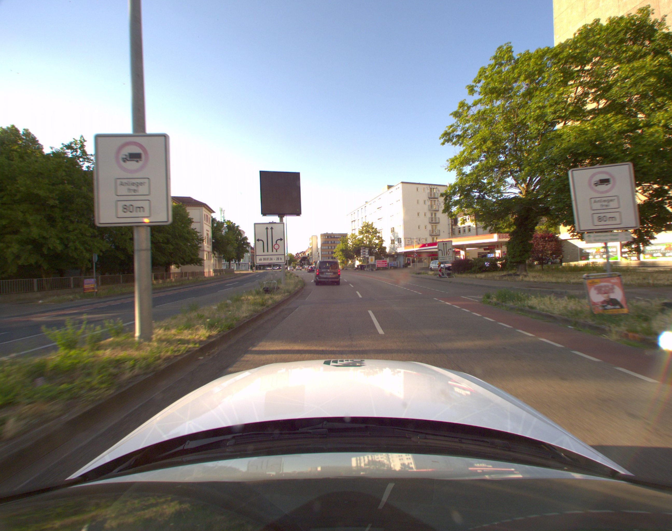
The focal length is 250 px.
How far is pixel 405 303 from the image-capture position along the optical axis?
962 cm

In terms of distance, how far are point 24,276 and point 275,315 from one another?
28.0 meters

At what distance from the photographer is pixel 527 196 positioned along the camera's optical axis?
16.5 meters

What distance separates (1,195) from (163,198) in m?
22.2

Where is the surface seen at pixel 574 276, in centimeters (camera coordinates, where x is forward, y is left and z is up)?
(1574, -1462, -79)

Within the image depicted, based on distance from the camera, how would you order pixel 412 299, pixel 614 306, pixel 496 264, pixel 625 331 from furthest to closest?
pixel 496 264, pixel 412 299, pixel 614 306, pixel 625 331

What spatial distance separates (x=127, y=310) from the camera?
398 inches

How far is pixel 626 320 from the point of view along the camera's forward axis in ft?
17.5

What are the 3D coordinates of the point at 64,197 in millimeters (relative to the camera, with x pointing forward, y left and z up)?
(21338, 23395, 5599)

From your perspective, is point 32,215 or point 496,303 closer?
point 496,303

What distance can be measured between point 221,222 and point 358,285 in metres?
41.9

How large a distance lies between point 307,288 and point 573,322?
12733mm

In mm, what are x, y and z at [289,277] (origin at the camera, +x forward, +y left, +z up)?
(22152, 4485, -1203)

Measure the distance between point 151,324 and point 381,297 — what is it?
8.30 meters

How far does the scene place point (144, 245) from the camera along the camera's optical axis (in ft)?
88.3

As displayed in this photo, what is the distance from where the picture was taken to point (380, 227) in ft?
209

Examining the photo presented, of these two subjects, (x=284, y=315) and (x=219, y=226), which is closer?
(x=284, y=315)

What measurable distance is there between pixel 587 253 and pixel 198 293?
41651 millimetres

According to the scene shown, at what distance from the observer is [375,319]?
6.86 m

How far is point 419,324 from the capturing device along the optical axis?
6.36 metres

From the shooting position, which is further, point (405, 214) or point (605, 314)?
point (405, 214)

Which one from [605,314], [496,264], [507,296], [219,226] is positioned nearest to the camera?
[605,314]

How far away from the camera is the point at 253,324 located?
6501 mm
